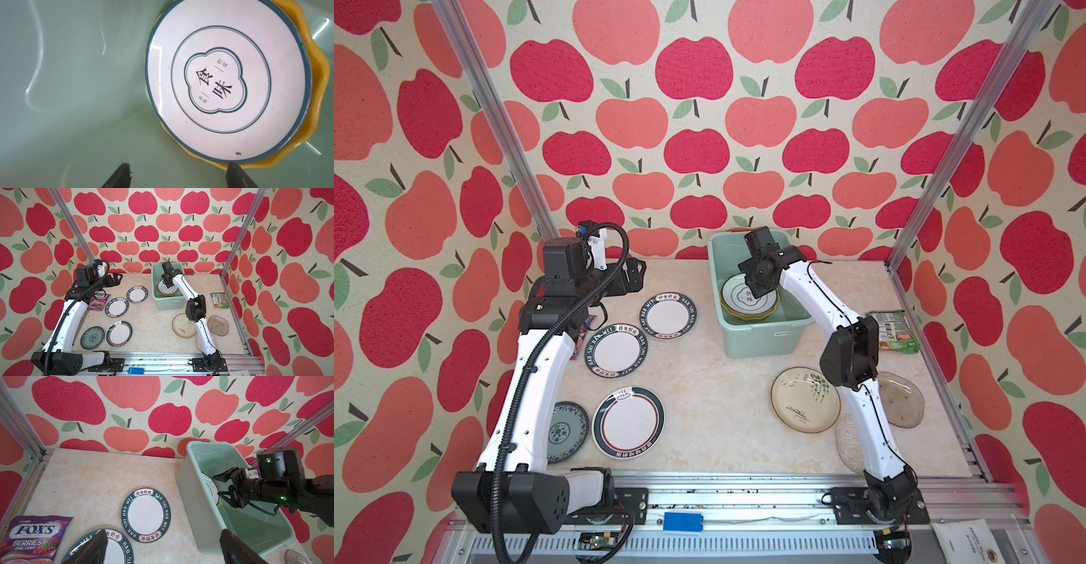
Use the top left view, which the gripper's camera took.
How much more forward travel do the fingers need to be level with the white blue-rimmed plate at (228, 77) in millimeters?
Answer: 90
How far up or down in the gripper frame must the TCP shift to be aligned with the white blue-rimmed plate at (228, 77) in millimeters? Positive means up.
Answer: 16
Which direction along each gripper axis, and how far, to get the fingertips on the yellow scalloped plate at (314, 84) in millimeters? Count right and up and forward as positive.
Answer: [111, 29, 49]
